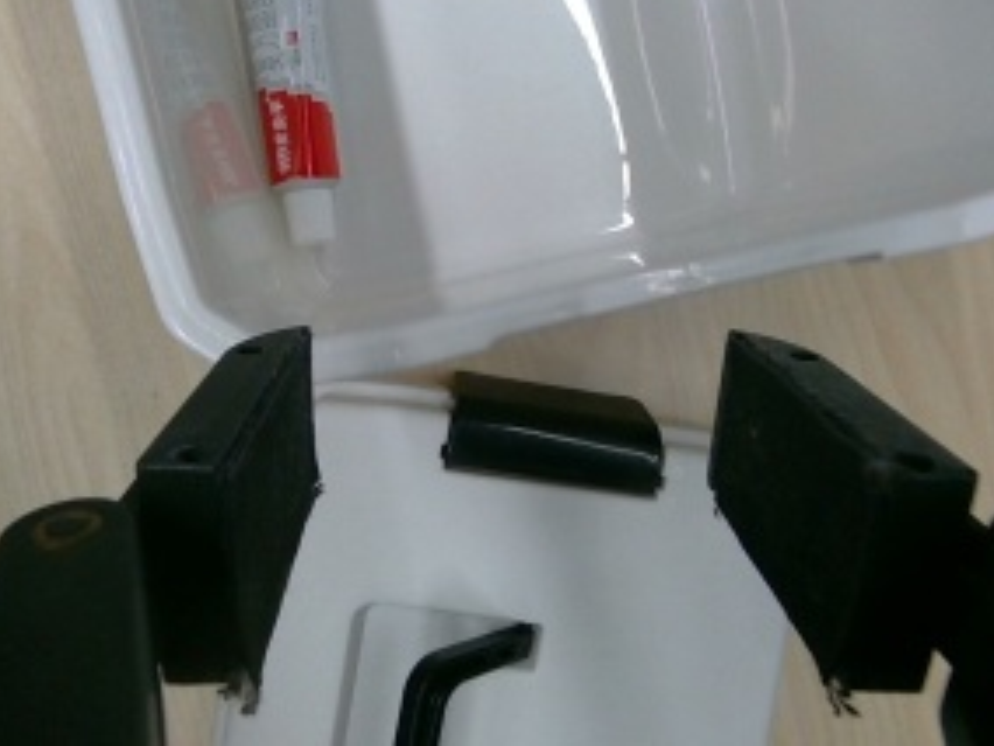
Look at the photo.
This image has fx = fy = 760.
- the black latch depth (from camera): 9.2 in
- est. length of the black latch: 2.7 in
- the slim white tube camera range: 9.0 in
